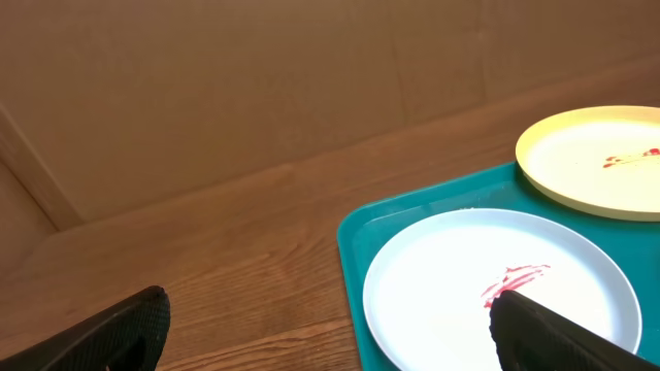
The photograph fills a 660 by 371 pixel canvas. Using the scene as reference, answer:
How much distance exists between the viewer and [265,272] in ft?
1.230

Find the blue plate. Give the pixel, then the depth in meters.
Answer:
[485,283], 0.276 meters

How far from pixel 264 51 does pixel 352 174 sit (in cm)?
25.0

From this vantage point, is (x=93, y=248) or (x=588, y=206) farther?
(x=93, y=248)

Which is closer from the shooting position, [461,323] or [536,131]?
[461,323]

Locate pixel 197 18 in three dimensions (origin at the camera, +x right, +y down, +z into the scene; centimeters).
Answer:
(-20.9, -26.2, 51.7)

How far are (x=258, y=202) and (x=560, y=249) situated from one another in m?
0.394

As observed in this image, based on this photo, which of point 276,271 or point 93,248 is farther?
point 93,248

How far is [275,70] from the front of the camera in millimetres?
561

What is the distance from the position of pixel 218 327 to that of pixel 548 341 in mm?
315

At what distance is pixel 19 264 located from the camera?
575 millimetres

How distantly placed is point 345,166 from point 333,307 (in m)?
0.280

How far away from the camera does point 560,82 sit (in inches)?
23.33

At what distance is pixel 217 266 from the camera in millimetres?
411

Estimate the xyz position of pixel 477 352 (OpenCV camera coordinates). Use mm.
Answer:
(102, 116, 231)

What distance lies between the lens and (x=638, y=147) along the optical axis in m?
0.353

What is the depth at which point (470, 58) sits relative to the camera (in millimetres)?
578

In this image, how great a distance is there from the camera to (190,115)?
58.4 cm
